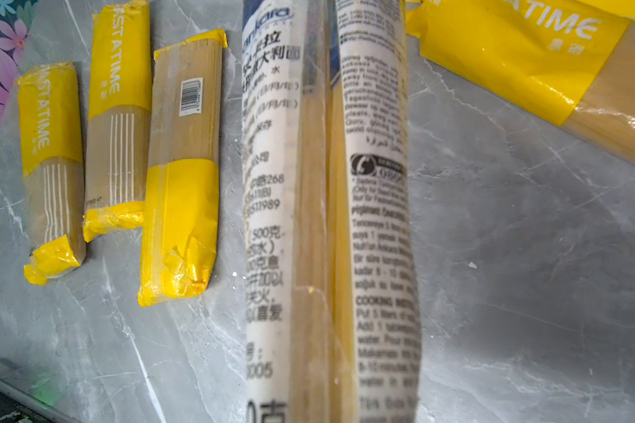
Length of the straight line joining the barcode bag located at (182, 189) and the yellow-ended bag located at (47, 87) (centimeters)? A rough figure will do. around 27 centimeters
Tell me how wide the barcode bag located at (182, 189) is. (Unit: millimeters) around 73 millimeters
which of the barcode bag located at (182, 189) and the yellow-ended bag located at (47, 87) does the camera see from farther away the yellow-ended bag
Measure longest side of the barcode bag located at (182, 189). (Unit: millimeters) around 263 millimeters
